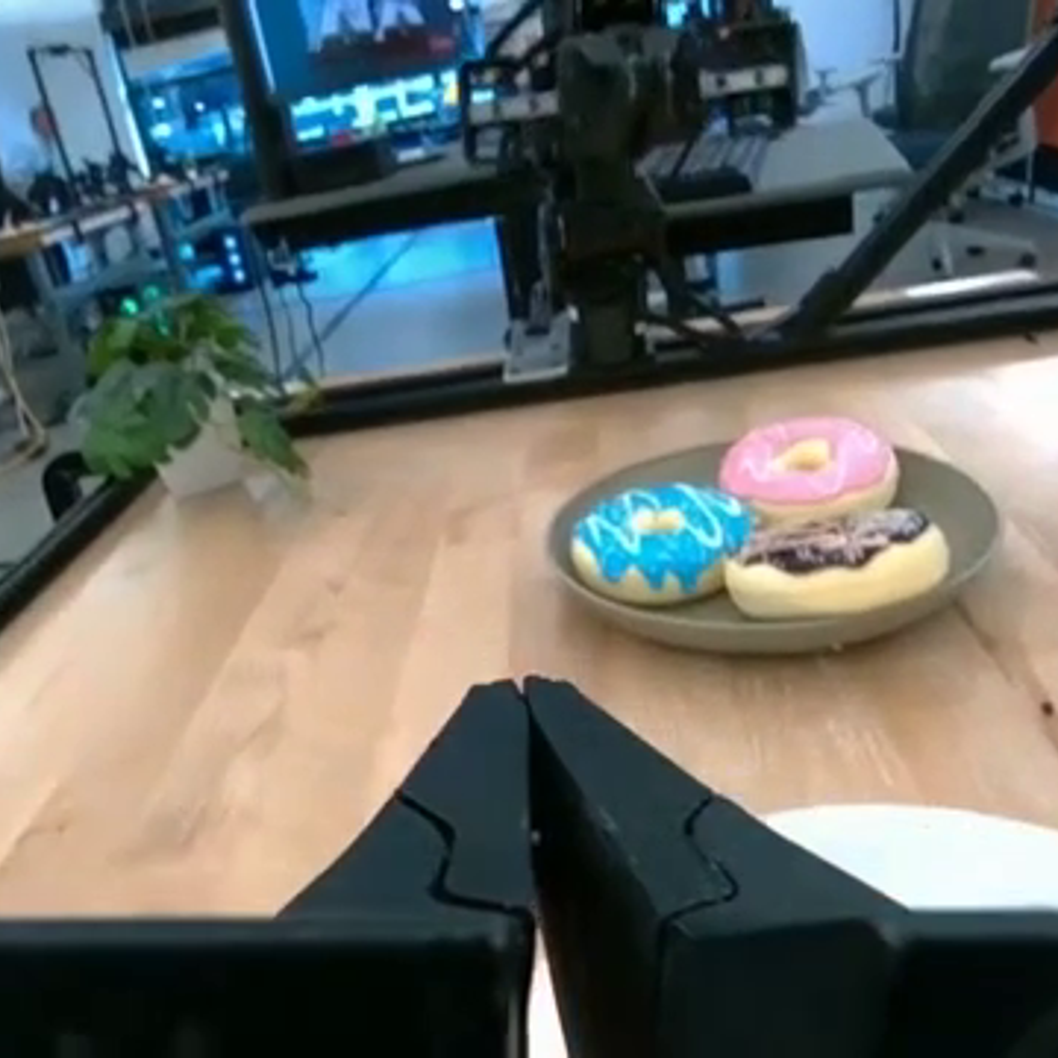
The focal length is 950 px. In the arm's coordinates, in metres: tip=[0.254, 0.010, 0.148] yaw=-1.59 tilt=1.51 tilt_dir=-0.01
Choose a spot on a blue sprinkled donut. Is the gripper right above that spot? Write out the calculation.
Blue sprinkled donut: pixel (659, 539)
Going straight down, the gripper lands: below the picture
Offset right in the picture ≈ 0.073 m
Offset up in the picture ≈ 0.294 m
Picture right, in the arm's axes = (cos(yaw), sin(yaw)) = (cos(-1.59), sin(-1.59)) = (-0.019, -1.000)
Picture up, in the arm's axes = (-sin(yaw), cos(yaw)) = (1.000, -0.019)
Move = offset right × picture right + offset up × picture up = 0.073 × (-0.019, -1.000) + 0.294 × (1.000, -0.019) = (0.293, -0.079) m
Target = tip + move = (0.254, 0.010) + (0.293, -0.079) = (0.547, -0.069) m
Distance to move = √(0.293² + (-0.079)²) = 0.303 m
Lined up (within 0.02 m)? 0.303 ≥ 0.02, so no
